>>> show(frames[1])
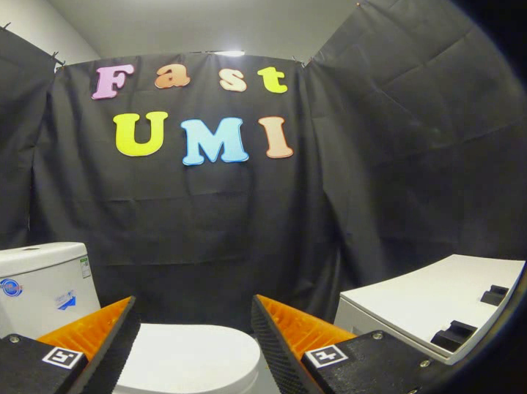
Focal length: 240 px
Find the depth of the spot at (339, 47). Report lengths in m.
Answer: 1.122 m, roughly.
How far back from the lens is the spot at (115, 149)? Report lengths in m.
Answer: That's 1.121 m.
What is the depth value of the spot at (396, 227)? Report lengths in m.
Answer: Roughly 0.905 m from the viewpoint.
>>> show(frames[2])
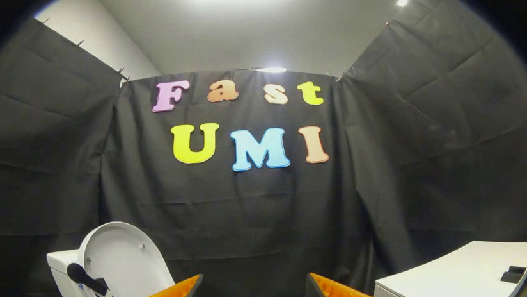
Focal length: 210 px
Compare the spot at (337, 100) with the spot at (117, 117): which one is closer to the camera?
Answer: That's the spot at (117, 117).
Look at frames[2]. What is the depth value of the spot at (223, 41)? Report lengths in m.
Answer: It's about 2.601 m away.
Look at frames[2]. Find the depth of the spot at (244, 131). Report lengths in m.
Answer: About 1.423 m from the camera.
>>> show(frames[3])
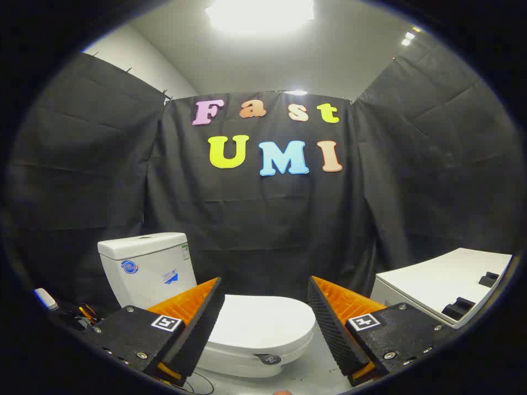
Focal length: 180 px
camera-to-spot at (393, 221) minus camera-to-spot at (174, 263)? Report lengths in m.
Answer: Roughly 0.325 m farther from the camera.
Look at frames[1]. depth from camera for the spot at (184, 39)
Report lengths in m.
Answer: It's about 2.277 m away.
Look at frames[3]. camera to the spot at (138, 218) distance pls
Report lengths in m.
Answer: Maybe 1.044 m.
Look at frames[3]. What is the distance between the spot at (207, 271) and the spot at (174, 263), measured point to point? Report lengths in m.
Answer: Roughly 0.650 m.
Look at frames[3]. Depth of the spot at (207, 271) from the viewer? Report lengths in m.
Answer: Roughly 1.110 m from the viewpoint.
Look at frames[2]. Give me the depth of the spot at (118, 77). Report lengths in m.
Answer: I'd estimate 1.518 m.
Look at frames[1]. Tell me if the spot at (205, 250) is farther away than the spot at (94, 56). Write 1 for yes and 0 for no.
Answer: 0
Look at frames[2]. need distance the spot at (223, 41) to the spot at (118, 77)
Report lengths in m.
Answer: Roughly 1.623 m in a straight line.
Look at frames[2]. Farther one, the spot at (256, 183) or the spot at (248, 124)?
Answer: The spot at (248, 124), by depth.
